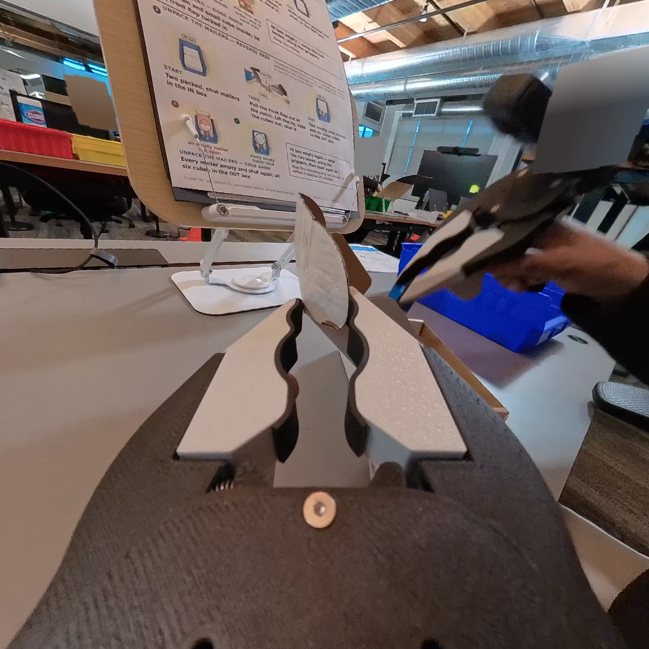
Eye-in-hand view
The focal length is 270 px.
How much distance lies between the instruction stand at (245, 105) and the blue bin at (498, 316), point to point? Use a full sentence.
In the real scene, the instruction stand at (245, 105) and the blue bin at (498, 316) are separated by 469 millimetres, point to point.
the table at (88, 351) or the instruction stand at (245, 105) nearer to camera
Use a full sentence.
Of the table at (88, 351) and the instruction stand at (245, 105), the shallower in depth is the table.
Is the blue bin at (498, 316) less than 200 millimetres from the camera? Write 1 for yes and 0 for no.
0
From the camera, how far is the spot at pixel (501, 444)? Use a full sentence.
The camera is separated from the spot at pixel (501, 444) by 66 millimetres.
From this vantage point, how far off is the spot at pixel (314, 456)? Use a full sentence.
From the lens, the spot at pixel (314, 456) is about 215 millimetres away.
Which has the larger distance to the camera, the spot at pixel (83, 379) or the spot at pixel (238, 94)? Use a full sentence.
As for the spot at pixel (83, 379) and the spot at pixel (238, 94), the farther away is the spot at pixel (238, 94).
Range to the spot at pixel (268, 256)? Use a full sentence.
In this image, the depth of the spot at pixel (268, 256) is roughly 671 millimetres.
Compute the depth of the spot at pixel (335, 318) in camera coordinates. Use a full sentence.
In camera coordinates, the spot at pixel (335, 318) has a depth of 122 millimetres.
